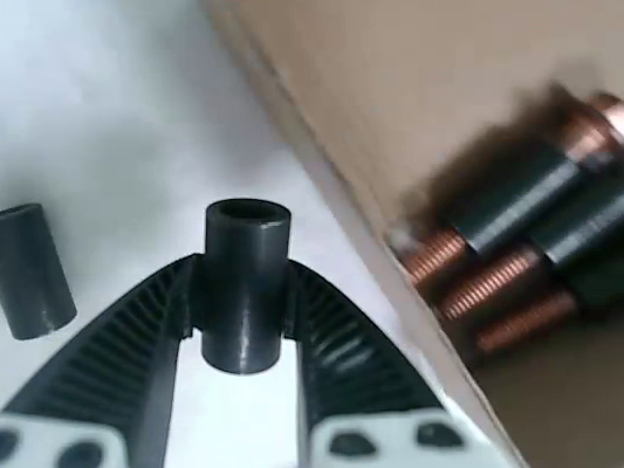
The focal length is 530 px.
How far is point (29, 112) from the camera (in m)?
0.145
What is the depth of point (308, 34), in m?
0.143
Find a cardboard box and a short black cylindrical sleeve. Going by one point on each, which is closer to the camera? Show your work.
Cardboard box: at (343, 35), depth ≈ 14.4 cm
Short black cylindrical sleeve: at (246, 270), depth ≈ 11.8 cm
Compare the depths: 11.8 < 14.4
Closer: short black cylindrical sleeve
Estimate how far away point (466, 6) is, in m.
0.146
